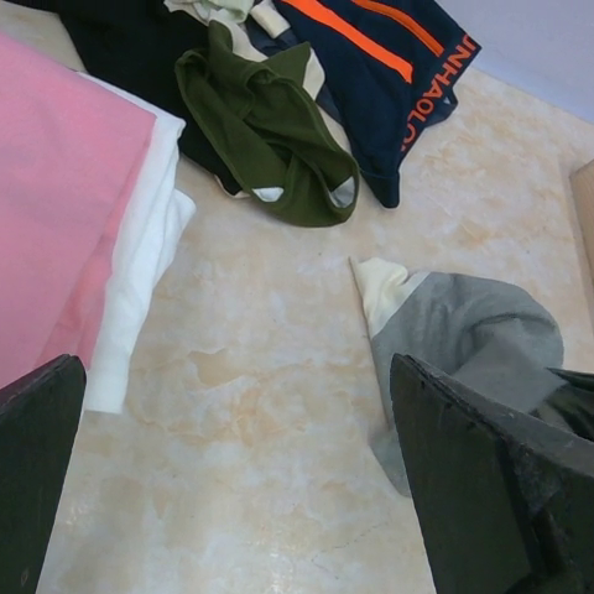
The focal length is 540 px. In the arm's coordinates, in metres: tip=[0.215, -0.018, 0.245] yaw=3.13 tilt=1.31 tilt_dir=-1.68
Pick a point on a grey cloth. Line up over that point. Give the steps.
Grey cloth: at (468, 324)
Going straight down, the gripper lands at: (120, 466)
Offset right in the picture ≈ 0.276 m
Offset up in the picture ≈ 0.121 m
Picture right, in the arm's axes = (cos(yaw), sin(yaw)) = (cos(3.13), sin(3.13)) = (-1.000, 0.012)
Picture up, in the arm's axes = (-sin(yaw), cos(yaw)) = (-0.012, -1.000)
Move = offset right · picture right + offset up · picture up = 0.276 · (-1.000, 0.012) + 0.121 · (-0.012, -1.000) = (-0.277, -0.118) m
Target = tip + move = (0.215, -0.018) + (-0.277, -0.118) = (-0.062, -0.136) m
Length of the move = √((-0.277)² + (-0.118)²) = 0.301 m
Lined up already (within 0.02 m)? 0.301 ≥ 0.02, so no
